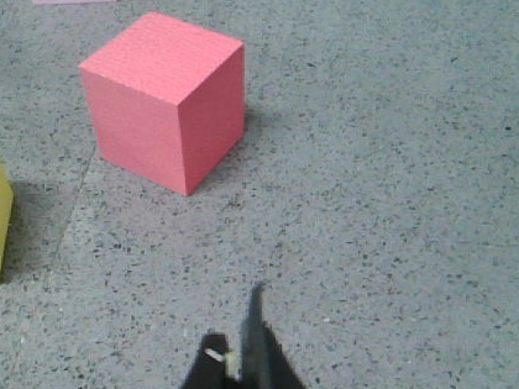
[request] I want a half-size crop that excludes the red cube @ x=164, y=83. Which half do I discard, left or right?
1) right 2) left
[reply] 2)
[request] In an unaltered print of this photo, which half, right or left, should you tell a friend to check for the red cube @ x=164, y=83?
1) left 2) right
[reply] 1)
